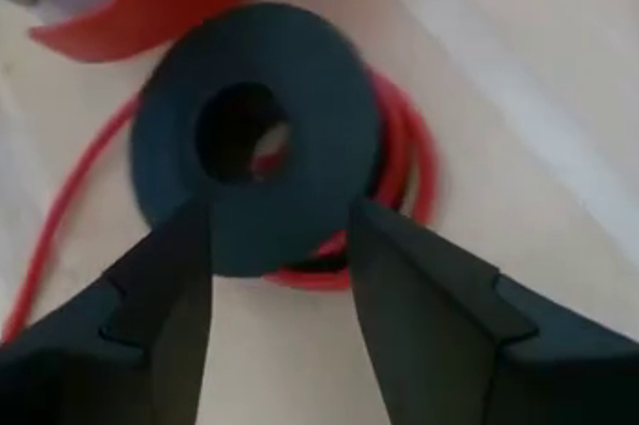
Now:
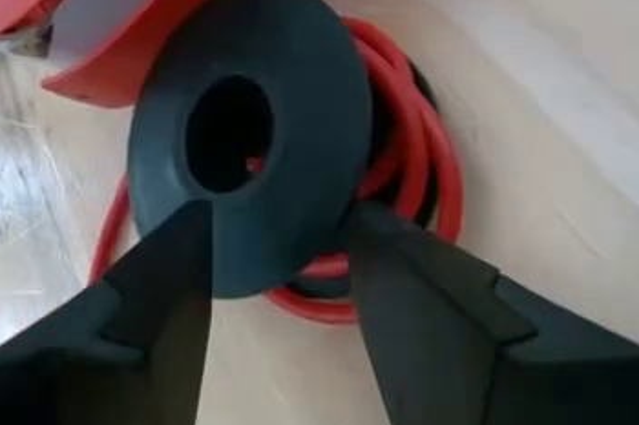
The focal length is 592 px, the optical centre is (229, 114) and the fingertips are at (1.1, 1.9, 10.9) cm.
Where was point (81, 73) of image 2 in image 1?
[69, 29]
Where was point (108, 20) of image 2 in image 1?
out of view
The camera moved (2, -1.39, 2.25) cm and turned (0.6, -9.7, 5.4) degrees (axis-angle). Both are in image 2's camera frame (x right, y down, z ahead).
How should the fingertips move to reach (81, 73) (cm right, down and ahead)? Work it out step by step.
Same point in image 1: (69, 29)
Lens distortion: small
Corrected for the turn = (69, 29) rotated by (-0.6, 9.7, -5.4) degrees = (166, 48)
Disparity in x = 166 - 81 = 85 px
Pixels from centre = 166 - 229 = -63 px
Depth = (focal length * move right - pixels from centre * move ahead) / disparity = (592 * 2 - (-63) * 2.25) / 85 = (1184 - (-141.75)) / 85 = 1325.75 / 85 = 15.6 cm
Right of the camera = (x - centre x) * depth / focal length = (81 - 229) * 15.6 / 592 = -3.9 cm
Down from the camera = (y - centre y) * depth / focal length = (73 - 114) * 15.6 / 592 = -1.1 cm
Offset = (right, down, depth) - fingertips = (-3.9, -1.1, 15.6) - (1.1, 1.9, 10.9) = (-5.0, -3.0, 4.7) cm
If I closed now, would that point be between the fingertips? no
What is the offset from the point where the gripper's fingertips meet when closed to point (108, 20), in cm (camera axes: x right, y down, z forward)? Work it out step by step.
Same point in image 1: out of view, so can't triangulate
Estimated depth ≈ 14.1 cm
Right of the camera = (x - centre x) * depth / focal length = (108 - 229) * 14.1 / 592 = -2.9 cm
Down from the camera = (y - centre y) * depth / focal length = (20 - 114) * 14.1 / 592 = -2.2 cm
Offset = (right, down, depth) - fingertips = (-2.9, -2.2, 14.1) - (1.1, 1.9, 10.9) = (-4.0, -4.1, 3.2) cm
If I closed now, would that point be between the fingertips? no
